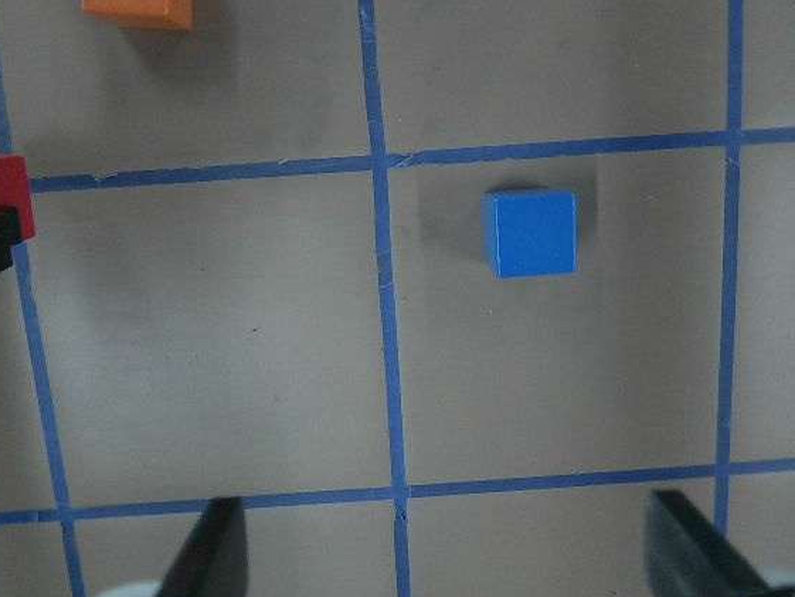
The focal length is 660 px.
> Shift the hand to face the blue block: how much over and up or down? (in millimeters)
right by 70; up by 59
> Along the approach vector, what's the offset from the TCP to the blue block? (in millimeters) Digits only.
245
